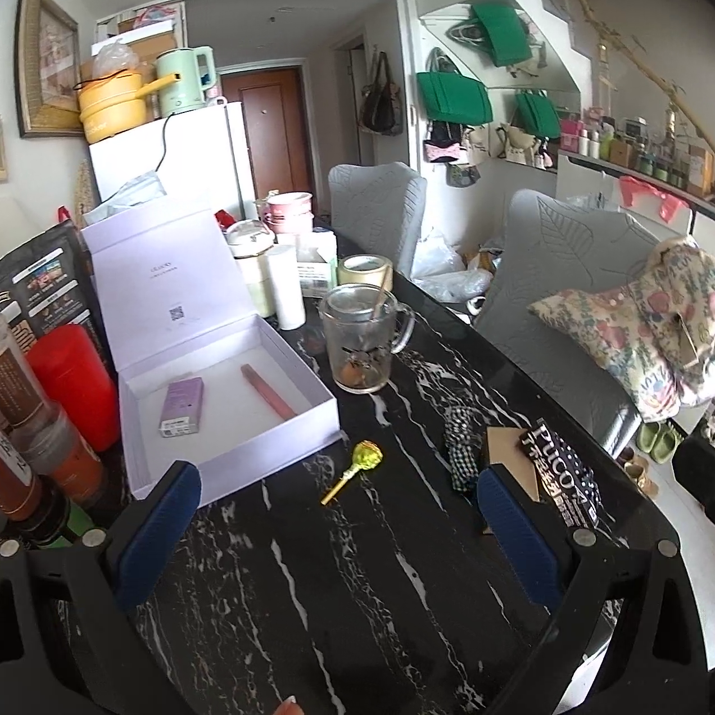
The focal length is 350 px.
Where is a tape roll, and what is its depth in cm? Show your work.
Position in the image: (354, 269)
Opposite edges: (337, 266), (392, 274)
Size in the image = sqrt((392 - 337)**2 + (274 - 266)**2) = 56 px
Actual size ~ 10.3 cm
Distance from the camera = focal length * actual size / size in the image = 350 * 10.3 / 56 = 64.4 cm
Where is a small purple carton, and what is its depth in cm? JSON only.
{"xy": [179, 419], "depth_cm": 38.7}
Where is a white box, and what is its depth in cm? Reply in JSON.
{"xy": [179, 315], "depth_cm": 45.6}
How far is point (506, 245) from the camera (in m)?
0.599
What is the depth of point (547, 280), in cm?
53.1
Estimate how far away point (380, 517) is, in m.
0.294
